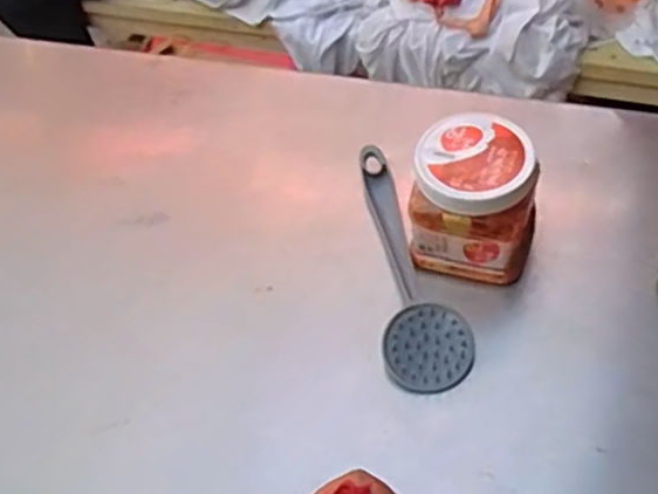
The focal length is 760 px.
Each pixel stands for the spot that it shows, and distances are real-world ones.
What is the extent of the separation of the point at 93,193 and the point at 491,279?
0.376 m

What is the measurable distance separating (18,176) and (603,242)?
0.565 metres

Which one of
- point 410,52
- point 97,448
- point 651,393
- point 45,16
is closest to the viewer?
point 651,393

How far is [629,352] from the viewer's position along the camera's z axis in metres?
0.543

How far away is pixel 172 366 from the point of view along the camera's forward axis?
0.619 m

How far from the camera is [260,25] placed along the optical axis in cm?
151.5

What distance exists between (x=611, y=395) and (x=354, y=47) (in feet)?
3.411

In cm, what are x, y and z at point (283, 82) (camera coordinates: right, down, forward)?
(-4.1, -16.5, 79.4)

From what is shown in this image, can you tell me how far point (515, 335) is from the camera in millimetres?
575

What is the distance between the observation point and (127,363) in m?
0.631

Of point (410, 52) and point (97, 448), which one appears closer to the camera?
point (97, 448)

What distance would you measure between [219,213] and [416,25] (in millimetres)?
803

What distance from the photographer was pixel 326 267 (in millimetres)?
642

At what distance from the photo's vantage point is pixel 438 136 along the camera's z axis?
1.907 feet

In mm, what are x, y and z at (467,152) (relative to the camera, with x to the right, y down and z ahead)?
(107, -71, 568)

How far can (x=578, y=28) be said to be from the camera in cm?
130.3

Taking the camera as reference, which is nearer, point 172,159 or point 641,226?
point 641,226

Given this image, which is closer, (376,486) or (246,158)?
(376,486)

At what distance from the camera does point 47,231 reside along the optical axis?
0.726 meters

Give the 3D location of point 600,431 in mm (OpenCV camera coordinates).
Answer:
(193, 131, 510)

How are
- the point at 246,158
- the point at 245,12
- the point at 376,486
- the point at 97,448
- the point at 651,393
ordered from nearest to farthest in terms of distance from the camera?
1. the point at 376,486
2. the point at 651,393
3. the point at 97,448
4. the point at 246,158
5. the point at 245,12

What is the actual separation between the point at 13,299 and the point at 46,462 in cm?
16.3

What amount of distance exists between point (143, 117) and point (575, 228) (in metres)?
0.436
